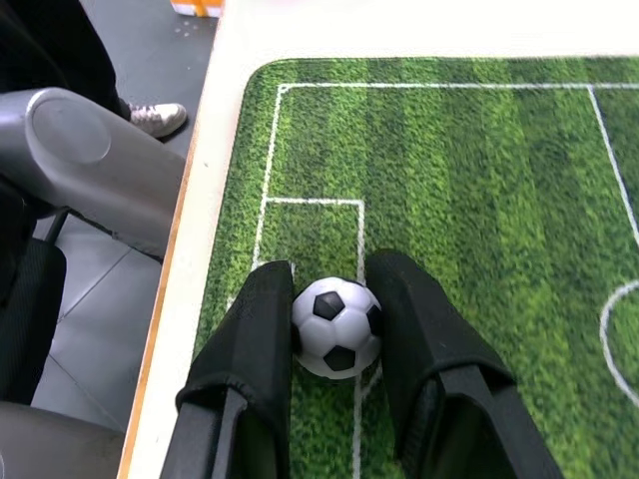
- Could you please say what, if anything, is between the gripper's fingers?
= A small black-and-white soccer ball is between the gripper's fingers.
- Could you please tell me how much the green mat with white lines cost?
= I'm sorry, but I can't tell the mat's price from a photo.
- Which sits further from the lens, point (566, 135) or the soccer ball at (338, 327)?
= point (566, 135)
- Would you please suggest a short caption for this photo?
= Gripper and mini soccer ball on a pitch mat
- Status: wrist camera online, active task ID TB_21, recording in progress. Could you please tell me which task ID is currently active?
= The active task ID is TB_21.
